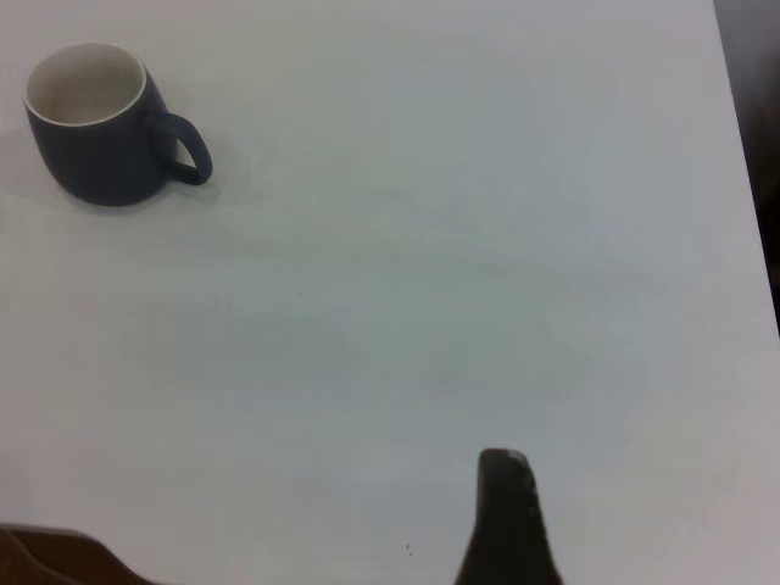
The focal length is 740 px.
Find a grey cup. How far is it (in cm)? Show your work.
Location: (104, 128)
Endpoints: (41, 152), (164, 103)
Size in the image = √((164 − 41)² + (152 − 103)²) = 132 px
True size ≈ 9.0 cm
Distance = focal length × true size / size in the image = 740 × 9.0 / 132 = 50.5 cm
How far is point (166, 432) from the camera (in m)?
0.477
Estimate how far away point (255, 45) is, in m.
0.638
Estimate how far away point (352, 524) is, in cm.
45.3
